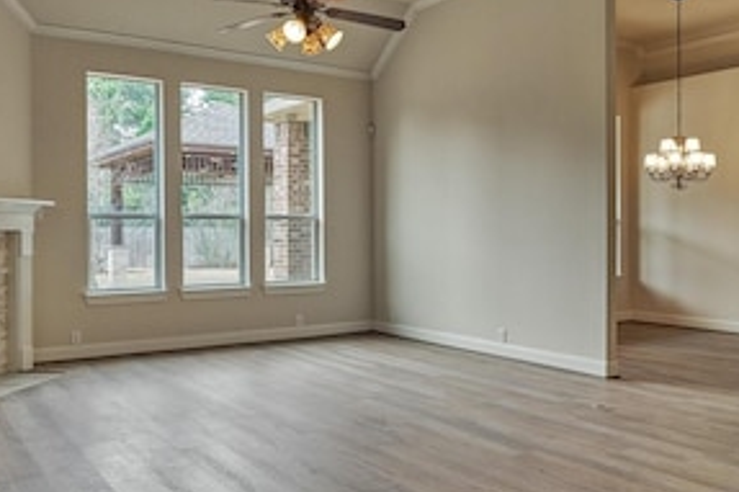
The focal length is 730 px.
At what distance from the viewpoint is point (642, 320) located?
9334 mm

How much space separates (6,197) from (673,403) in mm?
5517

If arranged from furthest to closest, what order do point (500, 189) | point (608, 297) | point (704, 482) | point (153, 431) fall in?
point (500, 189)
point (608, 297)
point (153, 431)
point (704, 482)

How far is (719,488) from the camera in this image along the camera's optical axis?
11.2 ft

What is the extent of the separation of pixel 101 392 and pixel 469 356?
3.25m

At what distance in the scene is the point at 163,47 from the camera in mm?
7332

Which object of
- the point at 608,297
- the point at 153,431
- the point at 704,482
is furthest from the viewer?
the point at 608,297

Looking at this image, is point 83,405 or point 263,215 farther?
point 263,215

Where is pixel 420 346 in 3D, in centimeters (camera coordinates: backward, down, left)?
(-753, 103, -54)

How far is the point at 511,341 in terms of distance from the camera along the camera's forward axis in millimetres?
6715

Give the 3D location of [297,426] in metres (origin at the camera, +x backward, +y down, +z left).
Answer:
(-4.54, 1.11, 0.44)

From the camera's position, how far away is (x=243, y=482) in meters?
3.56

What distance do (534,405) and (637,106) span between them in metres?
5.68

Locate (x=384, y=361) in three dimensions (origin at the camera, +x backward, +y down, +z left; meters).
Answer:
(-6.66, 1.05, -0.14)

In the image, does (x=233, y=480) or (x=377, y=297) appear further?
(x=377, y=297)

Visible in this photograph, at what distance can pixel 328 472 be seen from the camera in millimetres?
3696

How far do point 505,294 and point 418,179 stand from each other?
1805 mm

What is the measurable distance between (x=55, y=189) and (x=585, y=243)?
4.74 meters

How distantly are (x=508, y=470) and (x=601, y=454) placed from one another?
594 mm

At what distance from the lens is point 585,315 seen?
5961mm

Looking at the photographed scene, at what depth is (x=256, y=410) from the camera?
16.2 feet

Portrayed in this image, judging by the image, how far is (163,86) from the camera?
24.2 feet

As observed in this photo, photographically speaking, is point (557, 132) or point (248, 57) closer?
point (557, 132)
